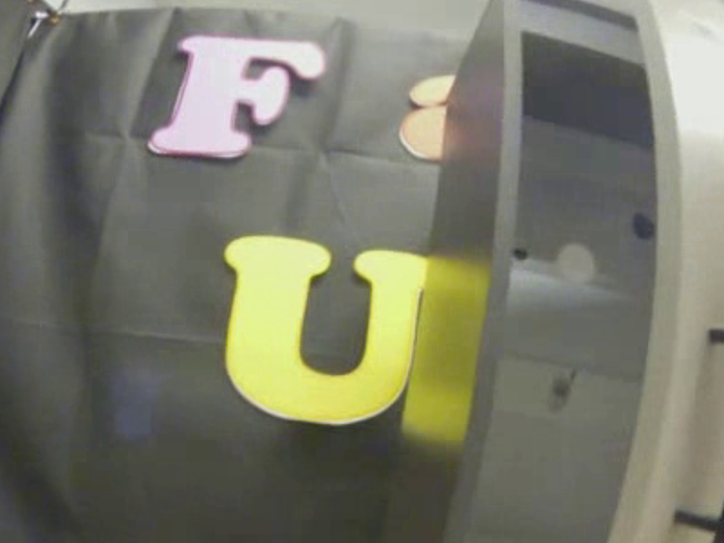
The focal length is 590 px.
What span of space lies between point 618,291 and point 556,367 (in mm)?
71

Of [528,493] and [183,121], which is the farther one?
[183,121]

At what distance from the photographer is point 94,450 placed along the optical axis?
37.7 centimetres

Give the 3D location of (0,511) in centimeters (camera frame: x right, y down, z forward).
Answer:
(-28.5, 19.8, 35.1)

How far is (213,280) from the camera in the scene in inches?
17.09

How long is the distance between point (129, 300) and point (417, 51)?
0.417 meters

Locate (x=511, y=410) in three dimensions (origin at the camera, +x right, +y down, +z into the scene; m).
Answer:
(0.088, 0.087, 0.317)

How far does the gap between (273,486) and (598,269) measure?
0.279 m

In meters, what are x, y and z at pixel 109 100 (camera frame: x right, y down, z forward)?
(-0.238, -0.211, 0.521)

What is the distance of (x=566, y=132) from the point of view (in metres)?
0.369

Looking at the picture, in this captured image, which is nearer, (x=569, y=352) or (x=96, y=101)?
(x=569, y=352)

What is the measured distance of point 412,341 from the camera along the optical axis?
16.55 inches

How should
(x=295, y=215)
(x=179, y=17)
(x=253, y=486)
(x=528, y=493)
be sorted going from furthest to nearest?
(x=179, y=17), (x=295, y=215), (x=253, y=486), (x=528, y=493)

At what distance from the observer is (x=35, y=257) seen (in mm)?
430

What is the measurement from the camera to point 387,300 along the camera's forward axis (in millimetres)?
434

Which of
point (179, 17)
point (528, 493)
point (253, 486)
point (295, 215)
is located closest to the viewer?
point (528, 493)

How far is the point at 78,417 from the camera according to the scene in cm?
38.3

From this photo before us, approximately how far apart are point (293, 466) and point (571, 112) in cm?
33.9

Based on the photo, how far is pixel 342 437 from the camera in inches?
15.42

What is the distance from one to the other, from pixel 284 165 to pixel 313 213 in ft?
0.205

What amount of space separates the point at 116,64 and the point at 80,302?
0.312 m

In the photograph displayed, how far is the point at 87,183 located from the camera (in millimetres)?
474

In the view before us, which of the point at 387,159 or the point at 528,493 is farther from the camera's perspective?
the point at 387,159
